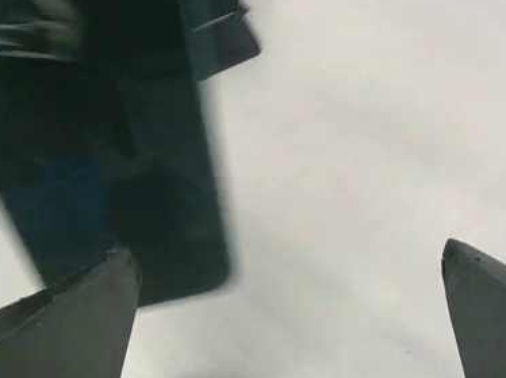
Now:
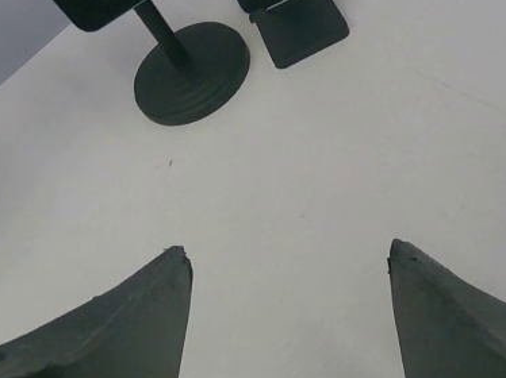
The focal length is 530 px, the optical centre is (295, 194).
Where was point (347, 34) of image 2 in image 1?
[257, 53]
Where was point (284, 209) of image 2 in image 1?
hidden
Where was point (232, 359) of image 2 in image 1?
[175, 323]
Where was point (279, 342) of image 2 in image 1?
[214, 307]
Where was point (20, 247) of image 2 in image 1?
out of view
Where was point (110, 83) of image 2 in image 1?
hidden
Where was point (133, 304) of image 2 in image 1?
on the gripper
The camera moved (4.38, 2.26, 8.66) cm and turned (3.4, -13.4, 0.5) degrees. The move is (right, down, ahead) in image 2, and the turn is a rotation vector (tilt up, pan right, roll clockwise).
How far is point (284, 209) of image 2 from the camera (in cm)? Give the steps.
Same point in image 1: hidden, so can't triangulate
Depth ≈ 37.1 cm
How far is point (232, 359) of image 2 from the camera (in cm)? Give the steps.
Same point in image 1: (175, 323)
Lens distortion: small
With the camera's turn undone = (175, 323) rotated by (-3.4, 13.4, -0.5) degrees = (301, 354)
Disparity in x = 301 - 232 = 69 px
Pixels from centre = 301 - 295 = 6 px
Depth = (focal length · move right - pixels from centre · move ahead) / disparity = (530 · 4.38 - 6 · 8.66) / 69 = (2321.4 - 51.96) / 69 = 2269.44 / 69 = 32.9 cm
